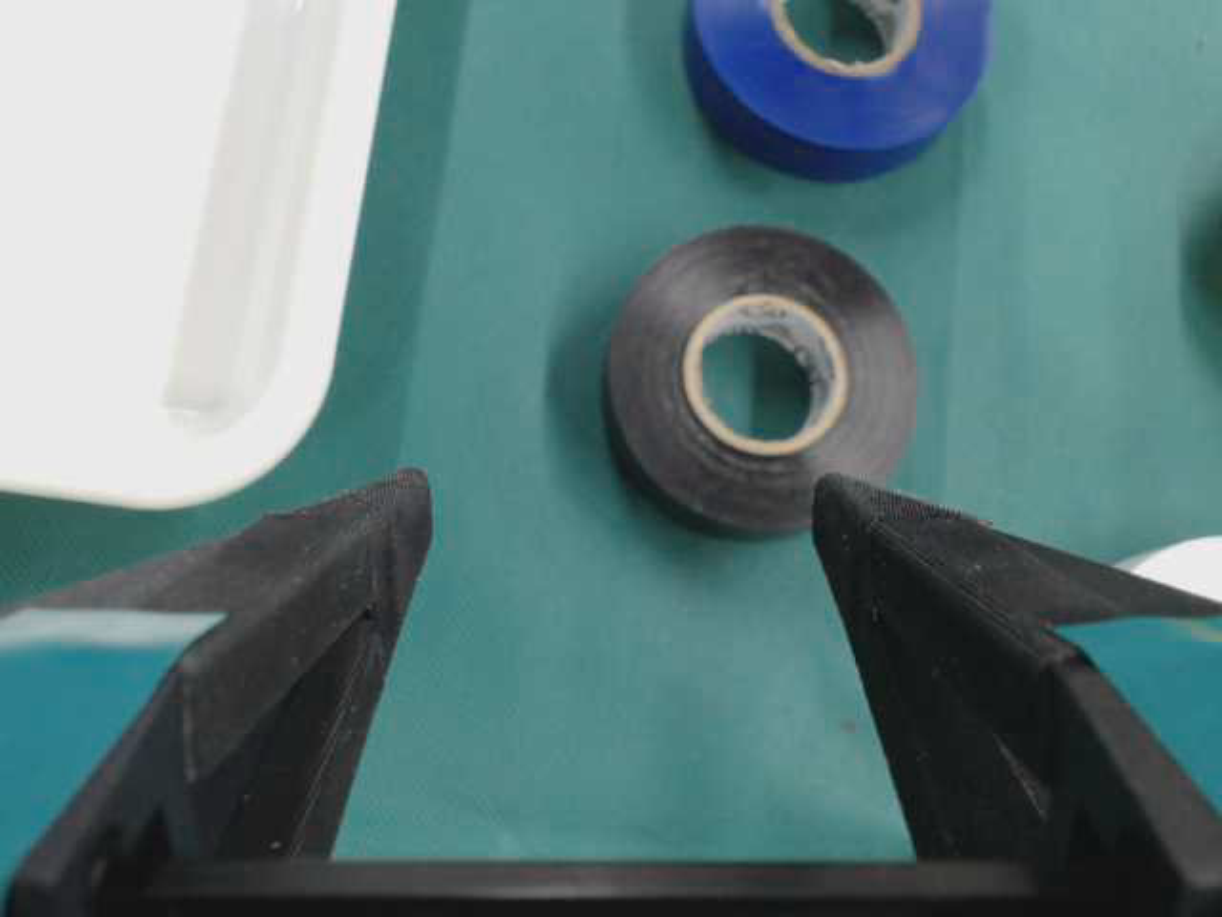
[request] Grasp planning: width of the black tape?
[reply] Approximately 69 mm
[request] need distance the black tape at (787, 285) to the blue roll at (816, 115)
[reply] Approximately 45 mm
